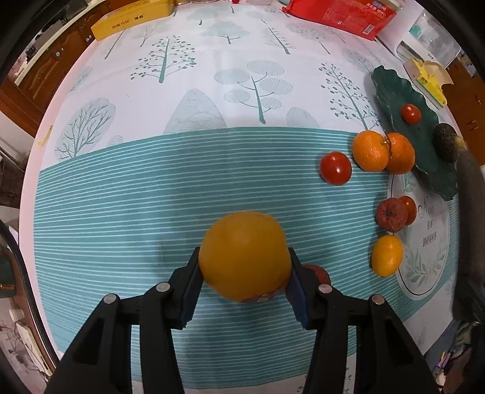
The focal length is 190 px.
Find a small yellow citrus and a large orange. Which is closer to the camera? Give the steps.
Small yellow citrus: at (387, 256), depth ≈ 11.4 cm
Large orange: at (242, 255), depth ≈ 8.4 cm
Comparison: 8.4 < 11.4
Answer: large orange
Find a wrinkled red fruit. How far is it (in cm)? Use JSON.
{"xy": [391, 214], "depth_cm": 12.4}
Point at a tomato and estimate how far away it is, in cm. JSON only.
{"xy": [336, 168], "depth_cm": 12.8}
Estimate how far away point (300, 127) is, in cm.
15.7
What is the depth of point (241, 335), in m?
0.118
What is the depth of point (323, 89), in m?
0.174
